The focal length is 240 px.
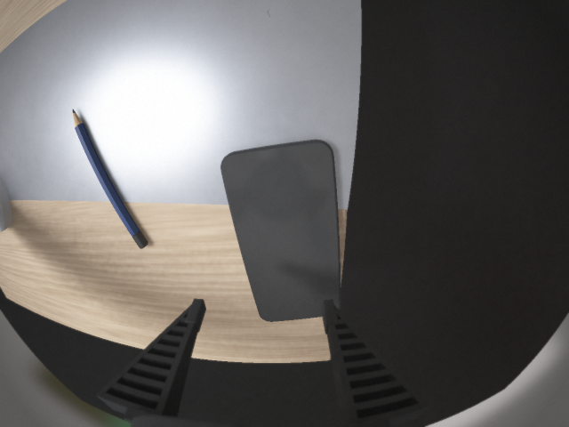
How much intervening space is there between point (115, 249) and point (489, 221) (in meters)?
1.34

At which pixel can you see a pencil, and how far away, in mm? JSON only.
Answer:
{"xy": [108, 183], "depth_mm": 154}

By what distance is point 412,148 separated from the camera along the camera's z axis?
2.438 ft

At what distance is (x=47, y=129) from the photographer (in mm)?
137

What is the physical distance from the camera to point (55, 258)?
19.7 centimetres

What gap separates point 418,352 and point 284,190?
171.5 cm

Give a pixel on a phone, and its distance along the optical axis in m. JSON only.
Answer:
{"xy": [286, 226], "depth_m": 0.165}

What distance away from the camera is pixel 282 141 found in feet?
0.49

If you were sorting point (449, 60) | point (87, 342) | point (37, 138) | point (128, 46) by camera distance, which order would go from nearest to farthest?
1. point (128, 46)
2. point (37, 138)
3. point (449, 60)
4. point (87, 342)

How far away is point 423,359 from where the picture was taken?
129.5 cm

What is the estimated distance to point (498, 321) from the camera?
120.2 centimetres

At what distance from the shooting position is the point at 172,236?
0.18m

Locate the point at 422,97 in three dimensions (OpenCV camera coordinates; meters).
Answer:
(0.486, -0.408, 0.668)

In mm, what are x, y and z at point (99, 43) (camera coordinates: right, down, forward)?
(-148, -136, 113)

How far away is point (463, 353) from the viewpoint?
1.33 meters

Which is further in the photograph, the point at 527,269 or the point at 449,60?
the point at 527,269

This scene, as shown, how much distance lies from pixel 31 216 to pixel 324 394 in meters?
1.97

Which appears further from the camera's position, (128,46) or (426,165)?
(426,165)

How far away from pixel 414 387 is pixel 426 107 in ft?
7.26
